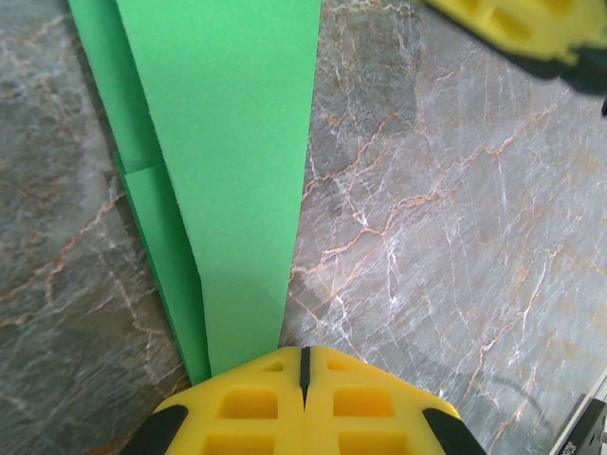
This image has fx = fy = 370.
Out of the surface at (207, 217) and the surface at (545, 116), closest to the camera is the surface at (207, 217).
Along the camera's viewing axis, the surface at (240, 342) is 8 centimeters out.
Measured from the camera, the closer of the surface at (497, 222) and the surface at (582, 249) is the surface at (497, 222).
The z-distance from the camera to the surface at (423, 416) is 6 centimeters.
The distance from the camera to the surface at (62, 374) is 6 centimeters.
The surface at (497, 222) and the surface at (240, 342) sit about 13 centimeters from each other.
